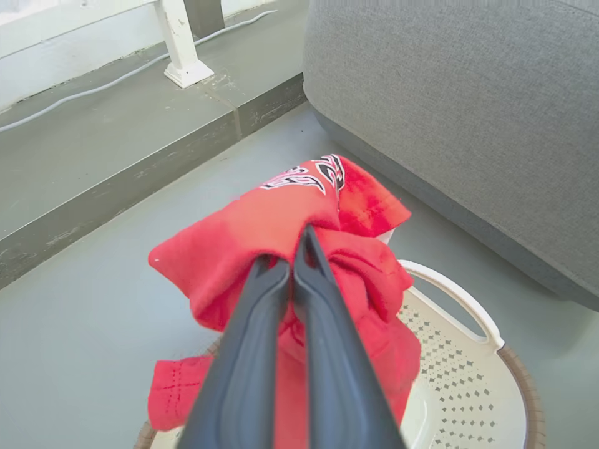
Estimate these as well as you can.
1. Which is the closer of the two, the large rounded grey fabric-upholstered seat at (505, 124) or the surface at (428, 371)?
The large rounded grey fabric-upholstered seat at (505, 124) is nearer.
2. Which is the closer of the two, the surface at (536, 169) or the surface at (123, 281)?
The surface at (536, 169) is nearer.
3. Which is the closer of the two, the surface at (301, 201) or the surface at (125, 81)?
The surface at (301, 201) is nearer.
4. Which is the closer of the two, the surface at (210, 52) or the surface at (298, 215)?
The surface at (298, 215) is nearer.
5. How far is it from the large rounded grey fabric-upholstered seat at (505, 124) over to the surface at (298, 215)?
Somewhere around 29.1 centimeters.
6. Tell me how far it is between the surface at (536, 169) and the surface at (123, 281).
approx 50.9 centimeters
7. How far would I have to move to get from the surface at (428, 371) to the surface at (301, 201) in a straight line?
Roughly 33.6 centimeters.
